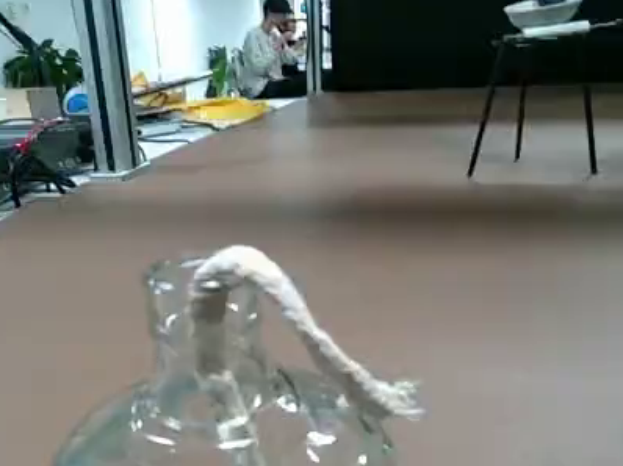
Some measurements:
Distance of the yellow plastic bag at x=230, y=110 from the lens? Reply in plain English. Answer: From the look of it, the yellow plastic bag at x=230, y=110 is 1357 mm from the camera.
